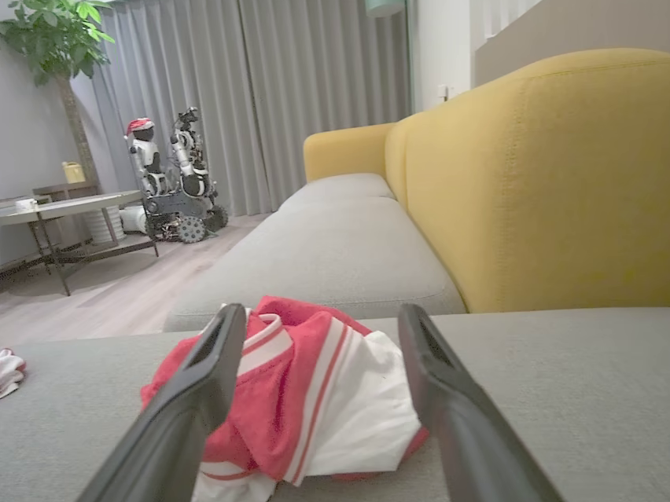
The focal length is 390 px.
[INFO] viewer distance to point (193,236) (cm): 292
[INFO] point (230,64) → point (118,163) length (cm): 150
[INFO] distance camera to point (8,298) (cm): 203
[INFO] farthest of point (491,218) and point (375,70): point (375,70)
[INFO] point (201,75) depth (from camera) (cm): 365
